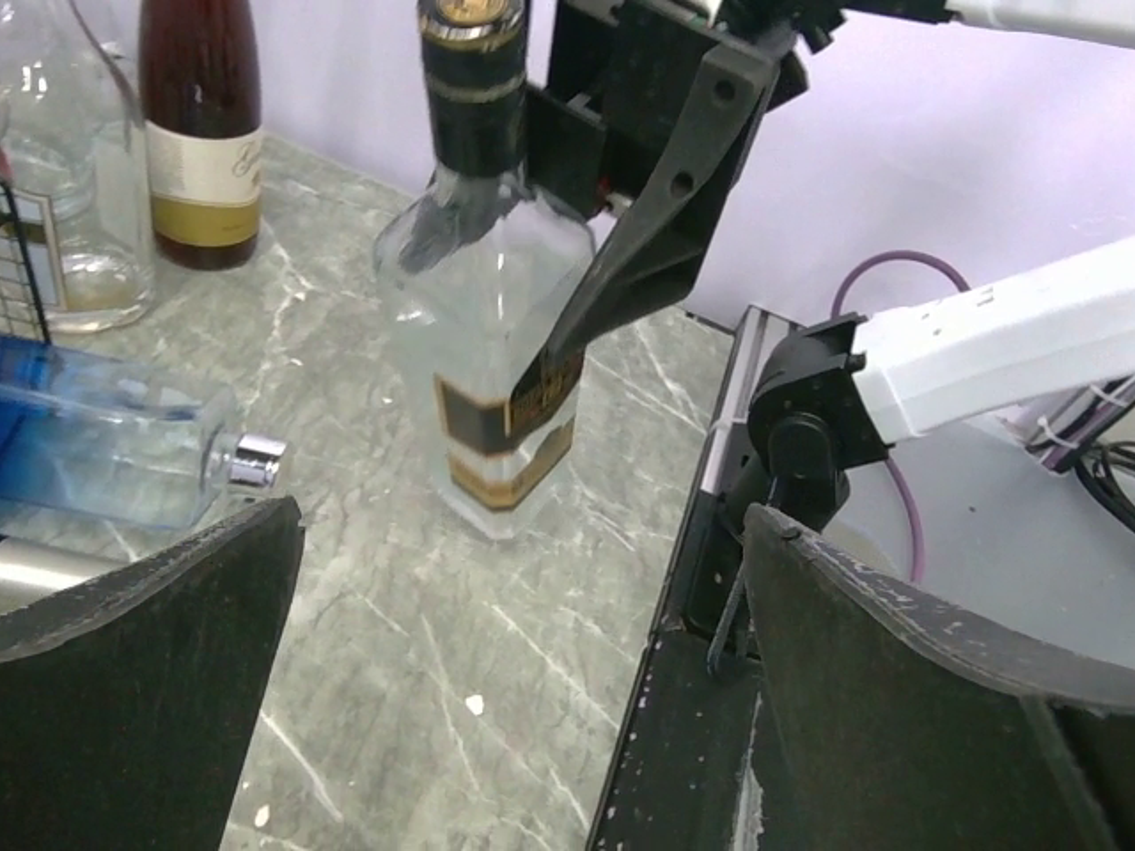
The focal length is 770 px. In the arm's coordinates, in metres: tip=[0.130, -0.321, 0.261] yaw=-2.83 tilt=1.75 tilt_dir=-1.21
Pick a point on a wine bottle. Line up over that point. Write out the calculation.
Wine bottle: at (488, 247)
Where the gripper would land: below the picture
Gap right in the picture ≈ -0.014 m
Gap up in the picture ≈ 0.133 m
Picture right, in the arm's axes = (cos(yaw), sin(yaw)) = (cos(-2.83), sin(-2.83)) = (-0.952, -0.307)
Picture up, in the arm's axes = (-sin(yaw), cos(yaw)) = (0.307, -0.952)
Move = gap right × picture right + gap up × picture up = -0.014 × (-0.952, -0.307) + 0.133 × (0.307, -0.952) = (0.054, -0.122) m
Goal = tip + move = (0.130, -0.321) + (0.054, -0.122) = (0.184, -0.443) m
Length of the move = √(0.054² + (-0.122)²) = 0.133 m
Lined up to begin with (within 0.02 m)? 0.133 ≥ 0.02, so no
